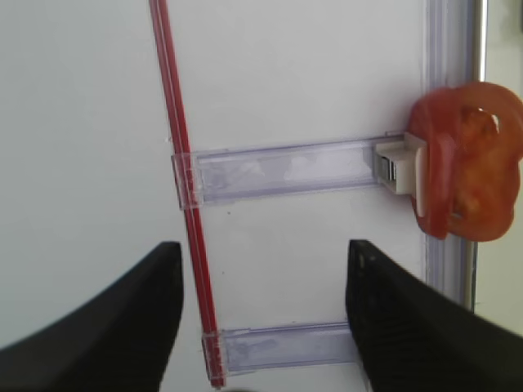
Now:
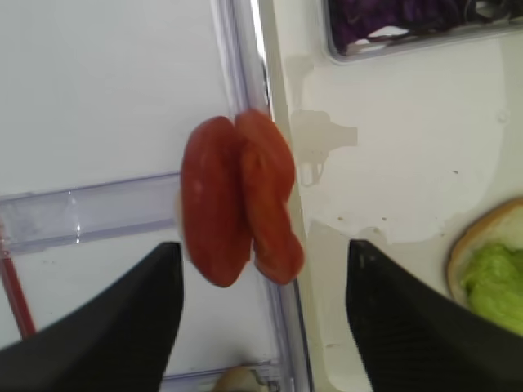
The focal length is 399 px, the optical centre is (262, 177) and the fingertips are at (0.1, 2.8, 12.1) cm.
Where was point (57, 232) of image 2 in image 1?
[246, 187]
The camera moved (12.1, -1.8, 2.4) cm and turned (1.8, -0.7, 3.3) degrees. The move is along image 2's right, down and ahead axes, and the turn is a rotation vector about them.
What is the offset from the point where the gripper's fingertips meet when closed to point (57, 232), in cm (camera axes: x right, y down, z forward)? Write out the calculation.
In image 1: (246, 187)
Lens distortion: small
Corrected for the turn = (246, 187) rotated by (-1.8, 0.7, -3.3) degrees = (252, 200)
Disparity in x = 252 - 57 = 195 px
Pixels from centre = 252 - 262 = -10 px
Depth = (focal length · move right - pixels from centre · move ahead) / disparity = (399 · 12.1 - (-10) · 2.4) / 195 = (4827.9 - (-24)) / 195 = 4851.9 / 195 = 24.9 cm
Right of the camera ≈ -12.6 cm
Down from the camera ≈ 3.4 cm
Offset = (right, down, depth) - fingertips = (-12.6, 3.4, 24.9) - (0.1, 2.8, 12.1) = (-12.7, 0.6, 12.8) cm
Would closing now pinch that exact spot? no
